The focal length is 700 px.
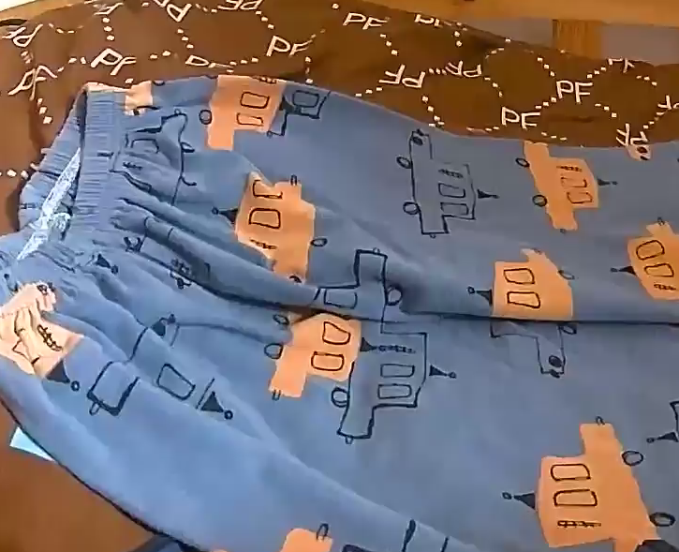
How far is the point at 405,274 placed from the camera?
1.113 ft

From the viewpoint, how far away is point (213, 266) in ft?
1.082

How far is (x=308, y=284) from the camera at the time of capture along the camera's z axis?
34.3cm

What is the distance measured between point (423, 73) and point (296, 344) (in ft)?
1.002

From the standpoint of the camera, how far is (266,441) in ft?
0.876

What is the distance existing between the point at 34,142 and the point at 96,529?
0.247 metres

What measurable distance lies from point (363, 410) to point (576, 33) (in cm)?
49.3

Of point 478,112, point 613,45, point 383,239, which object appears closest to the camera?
point 383,239

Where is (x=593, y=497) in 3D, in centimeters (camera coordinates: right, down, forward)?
(9.6, 8.3, 24.2)

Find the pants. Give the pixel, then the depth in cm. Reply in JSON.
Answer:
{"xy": [475, 327], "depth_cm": 34.1}

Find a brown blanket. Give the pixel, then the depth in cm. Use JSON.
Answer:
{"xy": [494, 74], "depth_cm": 57.1}

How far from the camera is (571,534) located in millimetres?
224

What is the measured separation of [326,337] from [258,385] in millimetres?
47

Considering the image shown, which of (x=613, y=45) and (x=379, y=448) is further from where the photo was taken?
(x=613, y=45)

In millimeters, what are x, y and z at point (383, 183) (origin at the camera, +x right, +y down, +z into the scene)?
(26, -56, 413)

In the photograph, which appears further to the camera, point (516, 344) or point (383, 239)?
point (383, 239)

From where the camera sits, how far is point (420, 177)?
16.67 inches

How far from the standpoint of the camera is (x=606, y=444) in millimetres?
270

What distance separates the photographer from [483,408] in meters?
0.296
